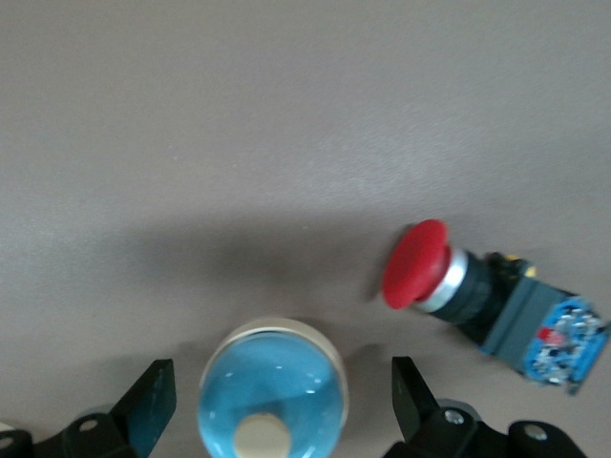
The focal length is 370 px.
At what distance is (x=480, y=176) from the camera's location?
0.16 m

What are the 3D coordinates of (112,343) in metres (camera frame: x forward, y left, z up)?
(0.168, 0.089, -0.052)

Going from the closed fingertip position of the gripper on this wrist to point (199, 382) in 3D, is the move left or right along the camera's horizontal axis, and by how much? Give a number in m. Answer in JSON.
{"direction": "left", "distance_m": 0.039}

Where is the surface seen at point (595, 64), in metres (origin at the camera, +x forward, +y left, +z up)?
(0.154, -0.121, 0.070)

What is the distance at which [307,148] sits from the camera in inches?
6.32

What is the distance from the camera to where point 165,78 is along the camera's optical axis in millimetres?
161

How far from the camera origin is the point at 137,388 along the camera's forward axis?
124 millimetres

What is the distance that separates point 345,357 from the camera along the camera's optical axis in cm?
16.5

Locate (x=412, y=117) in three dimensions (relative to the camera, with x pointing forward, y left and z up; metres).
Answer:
(0.158, -0.045, 0.048)

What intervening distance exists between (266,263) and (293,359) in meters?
0.04

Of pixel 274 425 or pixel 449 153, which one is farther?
pixel 449 153

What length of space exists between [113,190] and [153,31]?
0.07 metres

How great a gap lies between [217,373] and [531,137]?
0.16 m

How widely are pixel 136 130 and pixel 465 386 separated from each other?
0.18 meters

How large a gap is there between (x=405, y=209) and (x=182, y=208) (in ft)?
0.32

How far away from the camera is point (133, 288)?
0.545 feet

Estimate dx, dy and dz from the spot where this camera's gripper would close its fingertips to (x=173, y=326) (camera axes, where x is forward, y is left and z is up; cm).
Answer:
(0.3, 5.0, 1.6)

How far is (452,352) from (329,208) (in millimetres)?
84

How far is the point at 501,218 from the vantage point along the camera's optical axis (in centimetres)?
15.9

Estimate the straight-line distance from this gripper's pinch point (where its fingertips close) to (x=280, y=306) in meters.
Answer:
0.03

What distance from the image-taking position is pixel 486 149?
158 millimetres

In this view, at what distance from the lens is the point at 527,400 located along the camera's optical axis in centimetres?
16.3

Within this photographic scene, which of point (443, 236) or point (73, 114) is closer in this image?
point (443, 236)

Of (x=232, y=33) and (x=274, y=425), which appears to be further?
(x=232, y=33)

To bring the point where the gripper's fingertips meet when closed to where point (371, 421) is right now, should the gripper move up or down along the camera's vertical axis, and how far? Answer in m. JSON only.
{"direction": "down", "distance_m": 0.027}
